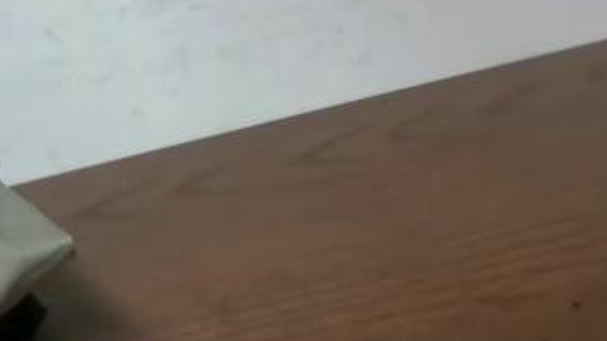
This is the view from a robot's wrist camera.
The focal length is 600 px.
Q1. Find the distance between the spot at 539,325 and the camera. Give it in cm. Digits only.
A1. 33.6

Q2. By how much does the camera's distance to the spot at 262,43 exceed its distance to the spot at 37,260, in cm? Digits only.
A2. 36.9

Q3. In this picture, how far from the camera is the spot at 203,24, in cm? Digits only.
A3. 58.7

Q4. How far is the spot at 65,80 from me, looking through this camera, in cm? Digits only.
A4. 57.0

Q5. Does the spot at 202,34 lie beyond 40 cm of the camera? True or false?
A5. True

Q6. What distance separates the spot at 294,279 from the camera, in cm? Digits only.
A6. 40.1

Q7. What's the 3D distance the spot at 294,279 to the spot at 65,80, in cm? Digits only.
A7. 31.9

